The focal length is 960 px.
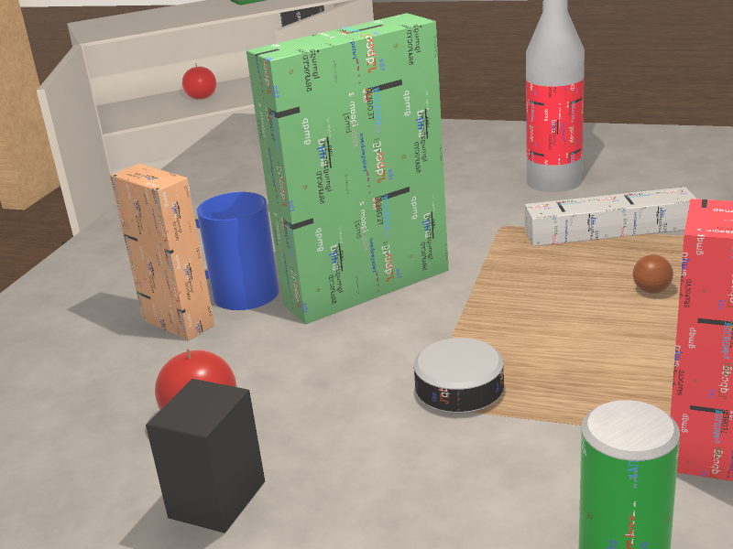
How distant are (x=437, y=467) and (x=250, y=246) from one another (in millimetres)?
366

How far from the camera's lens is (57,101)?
5.713 feet

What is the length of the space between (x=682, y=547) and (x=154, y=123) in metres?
1.61

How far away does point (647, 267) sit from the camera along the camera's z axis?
3.411ft

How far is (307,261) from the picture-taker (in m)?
1.04

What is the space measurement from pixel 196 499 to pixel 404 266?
0.42 meters

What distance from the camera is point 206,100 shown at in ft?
7.19

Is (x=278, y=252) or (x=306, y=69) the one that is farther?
(x=278, y=252)

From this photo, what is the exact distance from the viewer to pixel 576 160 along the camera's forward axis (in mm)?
1313

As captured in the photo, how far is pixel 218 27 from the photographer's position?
2.26m

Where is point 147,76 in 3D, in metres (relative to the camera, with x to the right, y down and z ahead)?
(-0.508, -0.461, 2.242)

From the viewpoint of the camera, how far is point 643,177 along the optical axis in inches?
52.83

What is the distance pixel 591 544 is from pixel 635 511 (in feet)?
0.17

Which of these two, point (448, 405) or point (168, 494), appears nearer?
point (168, 494)

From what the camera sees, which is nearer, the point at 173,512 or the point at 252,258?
the point at 173,512

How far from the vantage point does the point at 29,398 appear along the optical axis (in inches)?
38.73

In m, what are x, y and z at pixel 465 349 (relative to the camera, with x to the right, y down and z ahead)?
(0.096, 0.072, 0.931)
